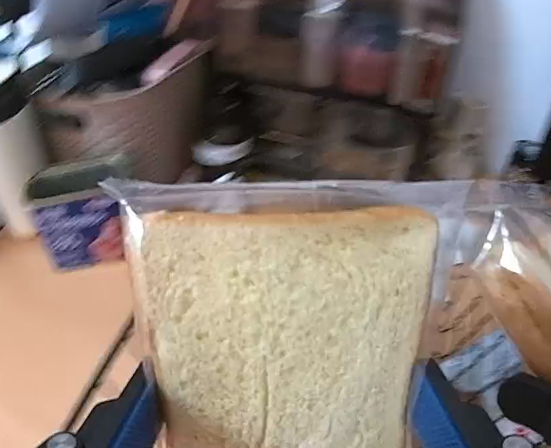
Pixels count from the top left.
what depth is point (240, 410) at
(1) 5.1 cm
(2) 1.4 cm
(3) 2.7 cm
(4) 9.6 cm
(4)
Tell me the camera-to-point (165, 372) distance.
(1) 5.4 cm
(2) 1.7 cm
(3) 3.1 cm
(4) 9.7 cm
(4)
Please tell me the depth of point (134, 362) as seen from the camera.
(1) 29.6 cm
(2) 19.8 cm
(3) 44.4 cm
(1)
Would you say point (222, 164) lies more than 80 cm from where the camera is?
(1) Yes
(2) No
(2)
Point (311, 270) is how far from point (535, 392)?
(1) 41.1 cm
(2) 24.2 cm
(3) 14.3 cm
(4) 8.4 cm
(4)
